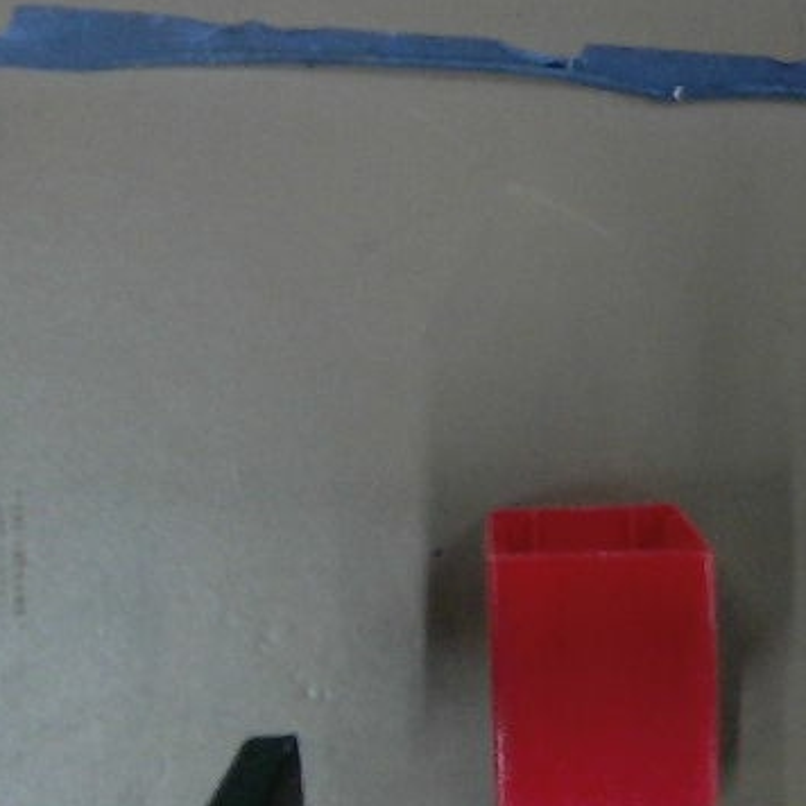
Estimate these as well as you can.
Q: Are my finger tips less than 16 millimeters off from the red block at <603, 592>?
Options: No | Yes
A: No
